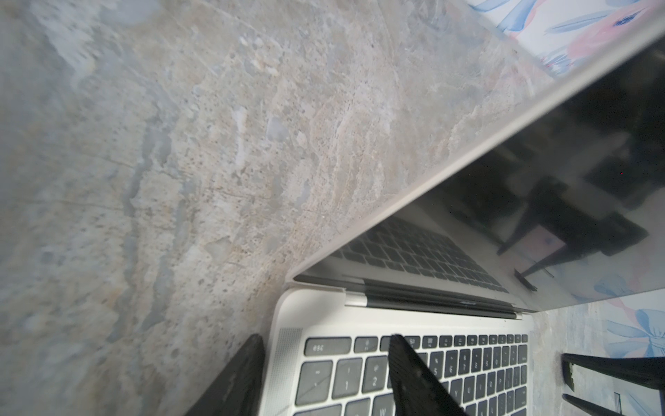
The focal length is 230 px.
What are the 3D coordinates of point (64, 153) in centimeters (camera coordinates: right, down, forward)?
(-8.0, -1.7, 7.1)

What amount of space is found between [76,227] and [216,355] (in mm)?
60

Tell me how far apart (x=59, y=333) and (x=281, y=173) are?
0.279 ft

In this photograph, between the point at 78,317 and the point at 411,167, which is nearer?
the point at 78,317

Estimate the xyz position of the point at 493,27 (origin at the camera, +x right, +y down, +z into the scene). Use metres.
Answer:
(0.190, -0.198, 0.266)

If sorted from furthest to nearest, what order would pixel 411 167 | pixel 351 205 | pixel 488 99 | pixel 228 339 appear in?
pixel 488 99 > pixel 411 167 > pixel 351 205 > pixel 228 339

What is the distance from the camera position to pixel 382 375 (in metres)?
0.123

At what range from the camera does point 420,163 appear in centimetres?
16.7

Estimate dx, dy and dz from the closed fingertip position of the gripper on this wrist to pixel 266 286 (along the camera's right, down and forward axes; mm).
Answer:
(-26, -21, 4)

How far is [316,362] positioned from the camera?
101 mm

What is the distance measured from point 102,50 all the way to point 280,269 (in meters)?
0.095

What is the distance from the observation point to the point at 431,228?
0.066 meters

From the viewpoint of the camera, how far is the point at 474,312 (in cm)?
18.1

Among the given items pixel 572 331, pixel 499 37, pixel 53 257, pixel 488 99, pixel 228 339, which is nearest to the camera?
pixel 53 257

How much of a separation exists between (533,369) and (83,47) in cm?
42.1

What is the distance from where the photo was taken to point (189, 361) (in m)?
0.083

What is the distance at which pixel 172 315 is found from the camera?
0.267 ft

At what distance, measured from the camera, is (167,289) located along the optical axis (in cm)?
8.1

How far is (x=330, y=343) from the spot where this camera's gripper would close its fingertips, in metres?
0.011

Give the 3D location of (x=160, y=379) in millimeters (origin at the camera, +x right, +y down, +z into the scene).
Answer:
(-56, 53, 78)

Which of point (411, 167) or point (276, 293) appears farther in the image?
point (411, 167)

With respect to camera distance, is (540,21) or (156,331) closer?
(156,331)

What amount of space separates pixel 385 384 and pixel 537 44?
510 mm

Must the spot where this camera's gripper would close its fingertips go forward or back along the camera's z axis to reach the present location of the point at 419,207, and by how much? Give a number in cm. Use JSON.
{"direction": "back", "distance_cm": 3.8}

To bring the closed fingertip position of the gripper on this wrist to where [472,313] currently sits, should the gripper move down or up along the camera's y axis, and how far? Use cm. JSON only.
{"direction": "down", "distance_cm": 2.4}

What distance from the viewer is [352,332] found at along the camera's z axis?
113mm

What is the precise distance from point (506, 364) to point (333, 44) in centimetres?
28.0
